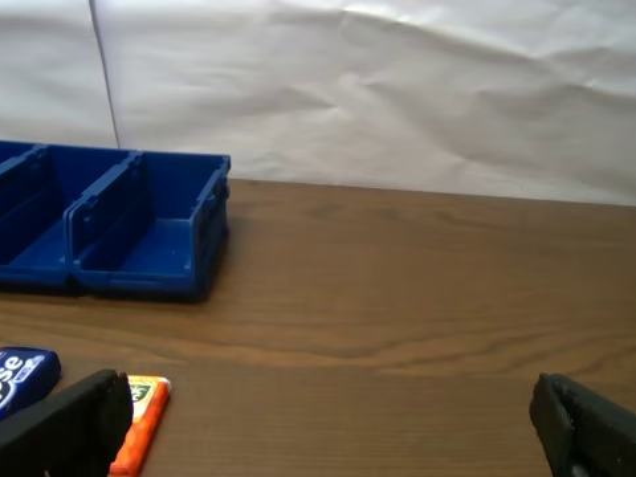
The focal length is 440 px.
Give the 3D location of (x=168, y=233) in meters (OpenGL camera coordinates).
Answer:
(-0.160, 0.005, -0.474)

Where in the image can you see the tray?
[72,199]

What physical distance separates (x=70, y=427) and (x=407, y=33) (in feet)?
1.77

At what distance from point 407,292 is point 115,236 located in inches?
10.97

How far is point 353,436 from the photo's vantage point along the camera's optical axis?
0.907ft

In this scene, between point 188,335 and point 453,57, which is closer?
point 188,335

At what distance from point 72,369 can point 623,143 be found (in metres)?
0.69

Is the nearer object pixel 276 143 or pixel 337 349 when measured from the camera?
pixel 337 349

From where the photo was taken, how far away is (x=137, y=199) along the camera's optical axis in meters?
0.45

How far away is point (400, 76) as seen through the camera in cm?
54.0

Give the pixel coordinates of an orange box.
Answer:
[142, 406]

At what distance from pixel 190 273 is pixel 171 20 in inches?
13.17

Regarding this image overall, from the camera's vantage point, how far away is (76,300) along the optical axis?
0.38 meters

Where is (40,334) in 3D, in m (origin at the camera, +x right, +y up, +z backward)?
(-0.214, -0.074, -0.341)

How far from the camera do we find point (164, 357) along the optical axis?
0.33m

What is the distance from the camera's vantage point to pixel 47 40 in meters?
0.53

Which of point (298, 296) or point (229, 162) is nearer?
point (298, 296)

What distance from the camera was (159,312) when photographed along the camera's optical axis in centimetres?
37.1

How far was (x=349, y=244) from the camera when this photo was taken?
0.48 meters
